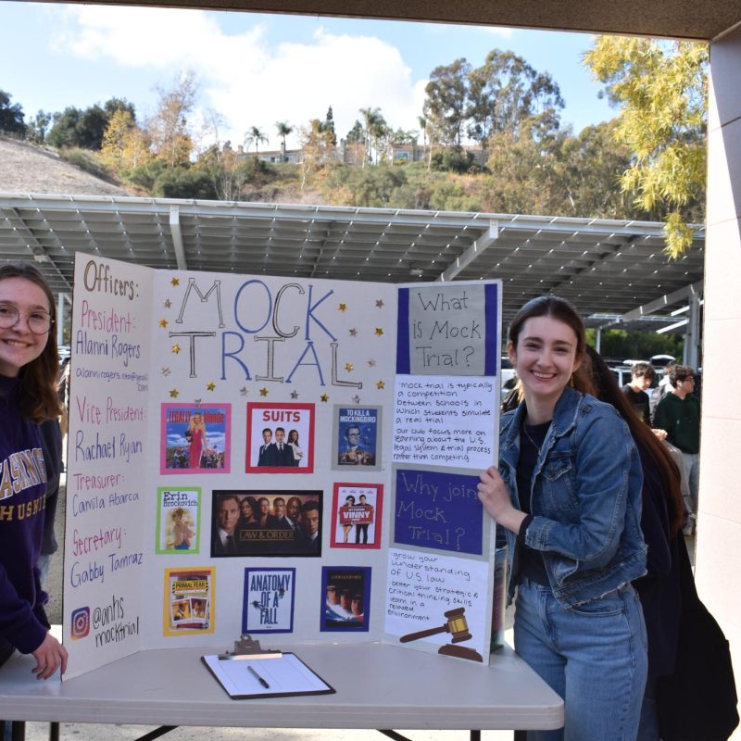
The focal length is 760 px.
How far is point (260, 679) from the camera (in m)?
2.039
